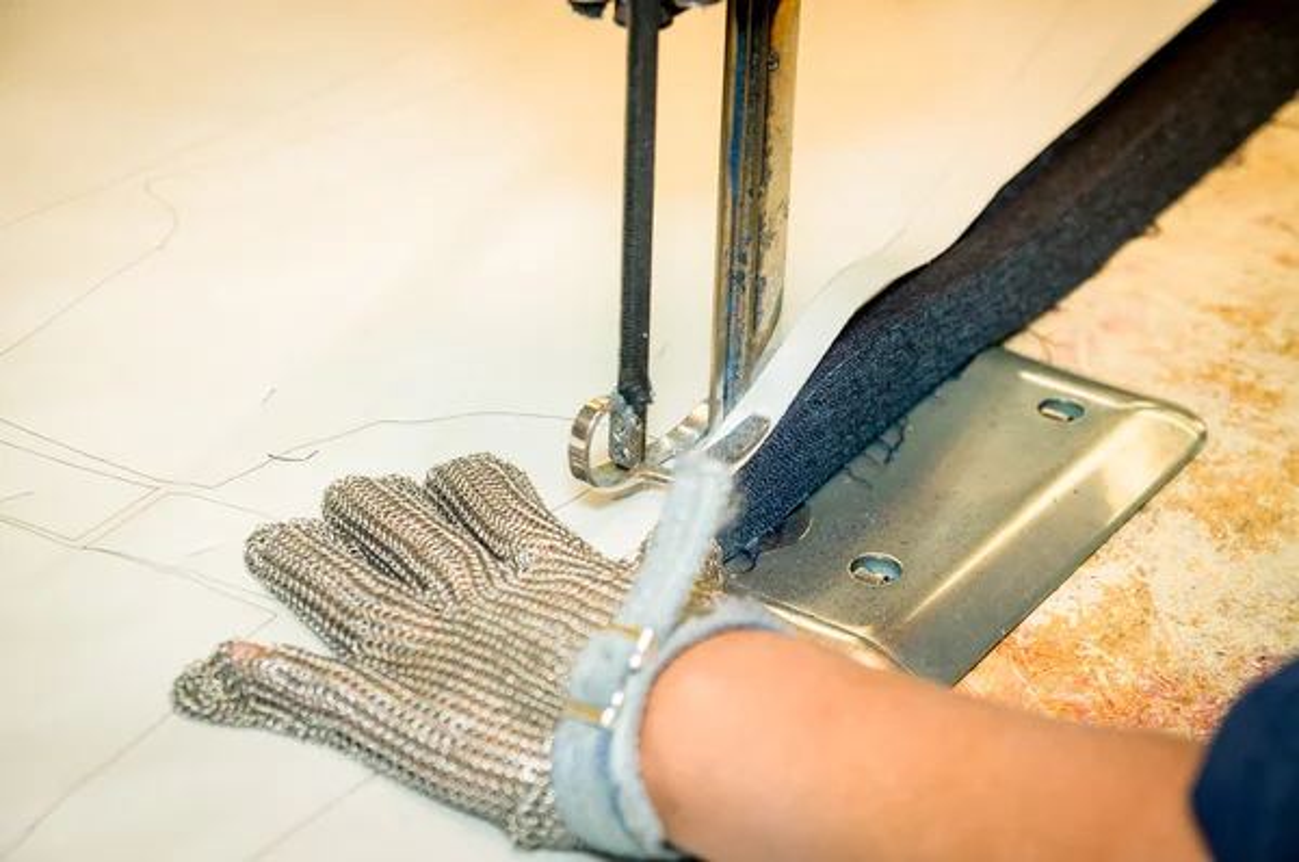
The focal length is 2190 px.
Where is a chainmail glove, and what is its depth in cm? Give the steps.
Position in the image: (442, 646)
Edges: (252, 572), (637, 720)
Size in pixels = sqrt((637 - 252)^2 + (720 - 572)^2) = 412 px
Actual size: about 17.0 cm
Depth = focal length * actual size / size in pixels = 2190 * 17.0 / 412 = 90.4 cm
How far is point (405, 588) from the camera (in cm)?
93.5
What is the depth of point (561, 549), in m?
0.943
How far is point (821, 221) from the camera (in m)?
1.252
